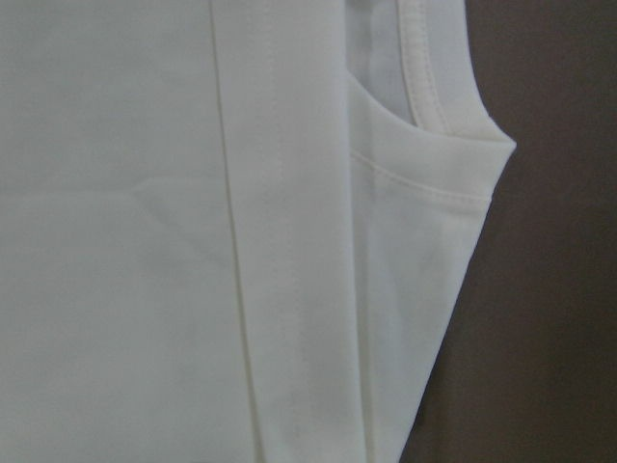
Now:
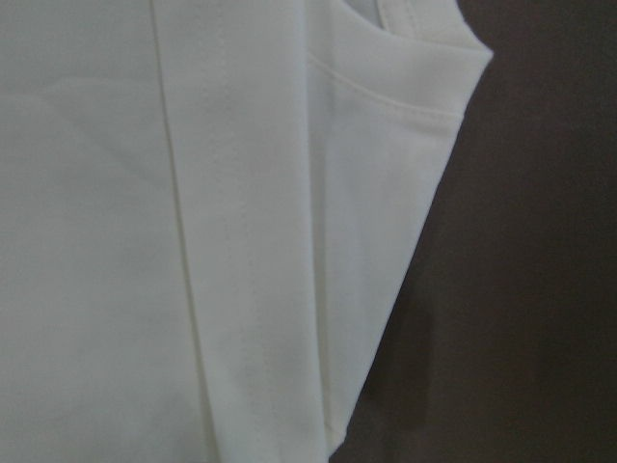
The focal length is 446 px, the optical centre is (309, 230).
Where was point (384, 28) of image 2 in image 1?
[417, 125]
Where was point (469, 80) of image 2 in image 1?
[495, 167]
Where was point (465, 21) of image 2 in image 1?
[489, 116]
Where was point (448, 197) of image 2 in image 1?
[480, 270]
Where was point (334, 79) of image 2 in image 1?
[373, 171]
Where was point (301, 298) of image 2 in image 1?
[346, 364]
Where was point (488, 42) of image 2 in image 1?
[511, 134]
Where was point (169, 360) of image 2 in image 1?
[229, 420]
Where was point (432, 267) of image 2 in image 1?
[467, 335]
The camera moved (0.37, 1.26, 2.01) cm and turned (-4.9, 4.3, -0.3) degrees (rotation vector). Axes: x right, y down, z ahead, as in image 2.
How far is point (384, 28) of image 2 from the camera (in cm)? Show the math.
Match in image 1: (417, 125)
Lens distortion: small
Without the rotation = (417, 125) rotated by (4.9, -4.3, 0.3) degrees = (385, 86)
Parallax in y = 86 - 28 = 58 px
Pixels from centre = 86 - 230 = -144 px
Depth = (focal length * move down - pixels from centre * move ahead) / parallax = (446 * 1.26 - (-144) * 2.01) / 58 = (561.96 - (-289.44)) / 58 = 851.4 / 58 = 14.7 cm
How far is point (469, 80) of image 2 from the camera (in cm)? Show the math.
Match in image 1: (495, 167)
Lens distortion: small
Without the rotation = (495, 167) rotated by (4.9, -4.3, 0.3) degrees = (460, 131)
Parallax in y = 131 - 80 = 51 px
Pixels from centre = 131 - 230 = -99 px
Depth = (focal length * move down - pixels from centre * move ahead) / parallax = (446 * 1.26 - (-99) * 2.01) / 51 = (561.96 - (-198.99)) / 51 = 760.95 / 51 = 14.9 cm
